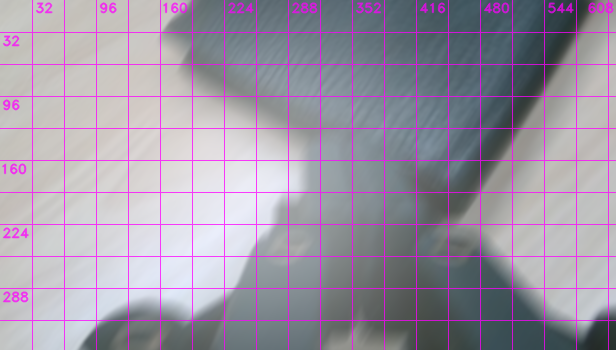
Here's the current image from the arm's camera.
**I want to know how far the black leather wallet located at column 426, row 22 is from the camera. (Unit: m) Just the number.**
0.112

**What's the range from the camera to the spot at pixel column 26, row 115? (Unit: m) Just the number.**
0.141

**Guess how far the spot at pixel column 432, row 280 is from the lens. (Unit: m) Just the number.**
0.065

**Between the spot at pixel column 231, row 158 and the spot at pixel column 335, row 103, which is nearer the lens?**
spot at pixel column 335, row 103

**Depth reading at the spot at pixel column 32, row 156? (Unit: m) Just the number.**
0.133

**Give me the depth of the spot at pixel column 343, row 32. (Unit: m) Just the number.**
0.114

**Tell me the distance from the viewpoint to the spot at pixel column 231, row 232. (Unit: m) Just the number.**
0.116

